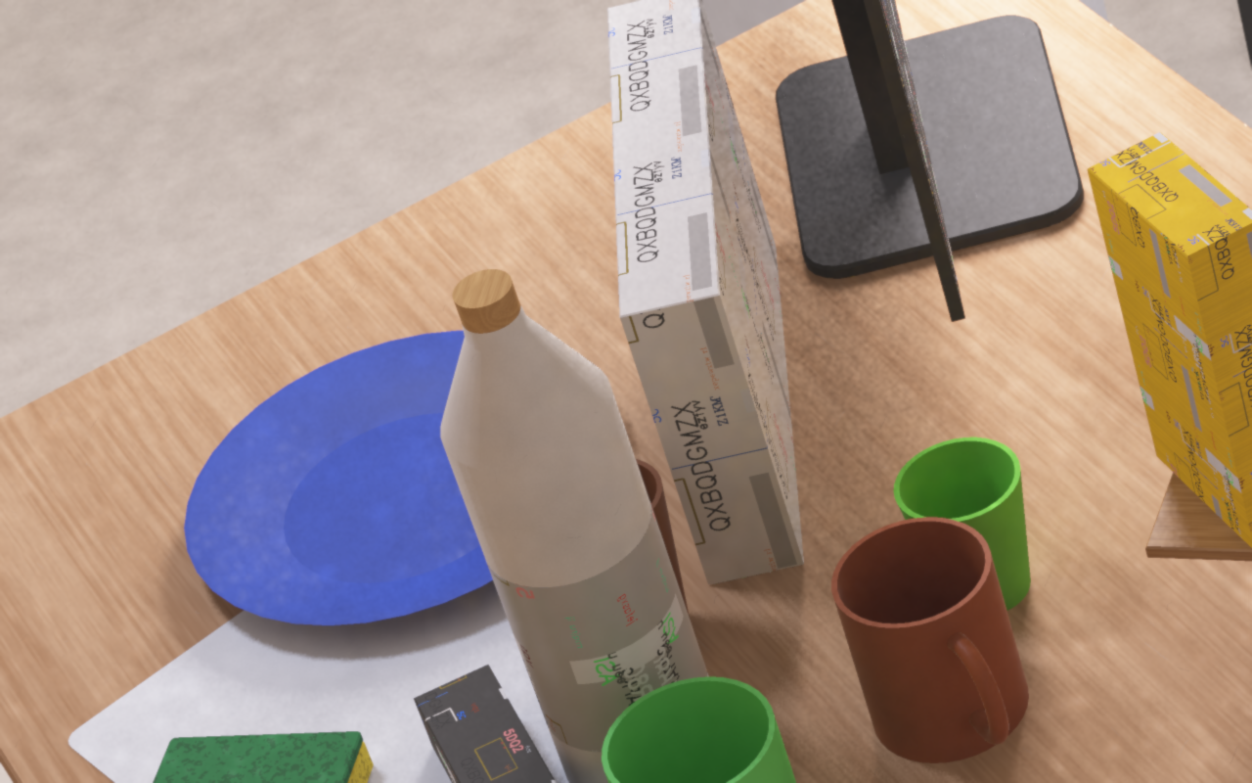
In camera coordinates, the box at [701, 290] has a depth of 2.28 metres.
The distance from the camera to the cup at [973, 500] comes out to 2.32 metres.
Along the camera's viewing axis, the point at [566, 678] is 2.22 metres out.
Relative to the camera, the mug at [930, 639] sits at a depth of 2.18 metres.
From the lens, the monitor at [968, 131] is about 2.64 metres away.
The estimated depth of the point at [630, 510] from the camera is 2.17 metres.
